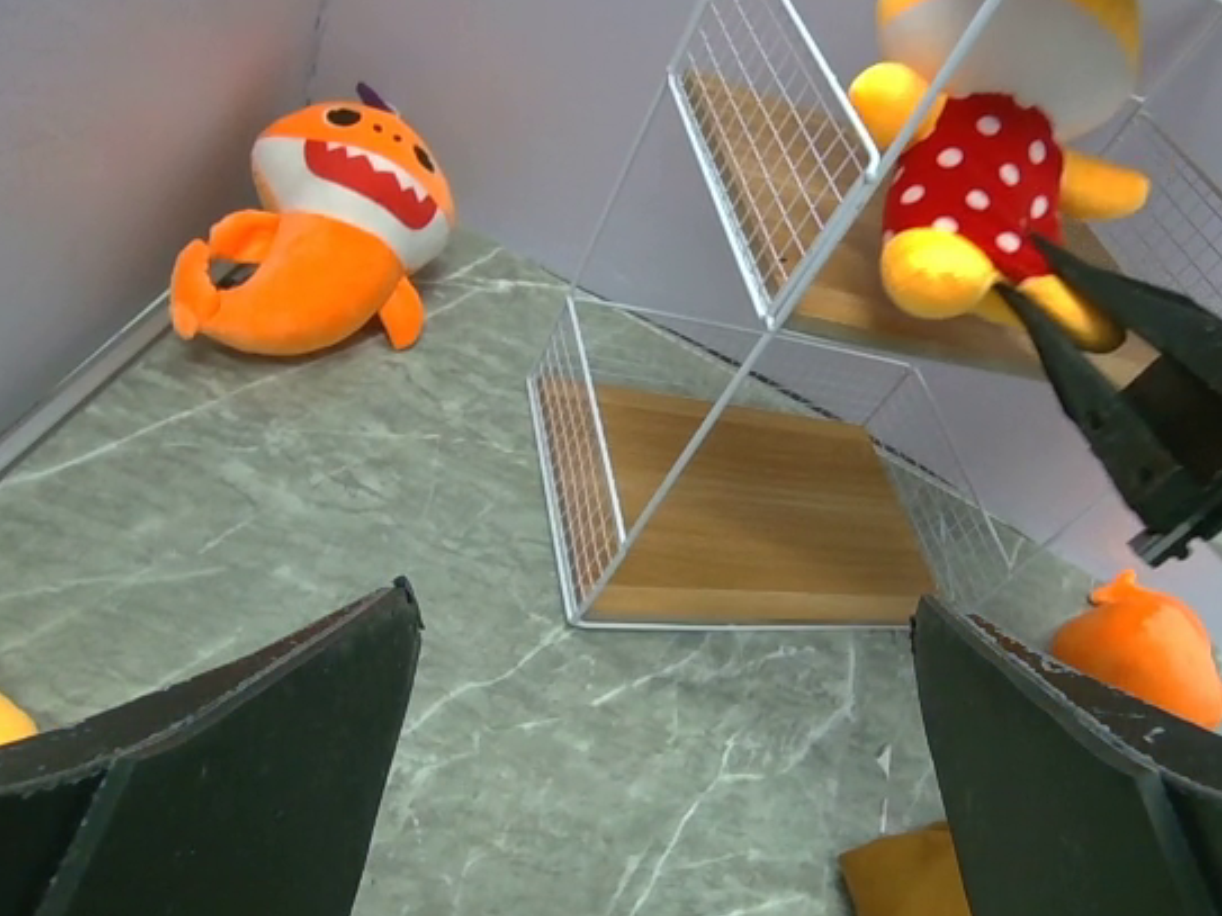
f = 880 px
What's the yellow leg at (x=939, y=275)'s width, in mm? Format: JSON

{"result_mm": 41}

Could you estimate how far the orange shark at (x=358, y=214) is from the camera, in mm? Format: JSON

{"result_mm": 529}

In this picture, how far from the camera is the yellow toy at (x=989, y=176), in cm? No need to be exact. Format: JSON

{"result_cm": 33}

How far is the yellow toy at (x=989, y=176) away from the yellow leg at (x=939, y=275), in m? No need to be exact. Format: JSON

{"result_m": 0.05}

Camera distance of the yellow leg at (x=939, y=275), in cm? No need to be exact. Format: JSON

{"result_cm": 32}

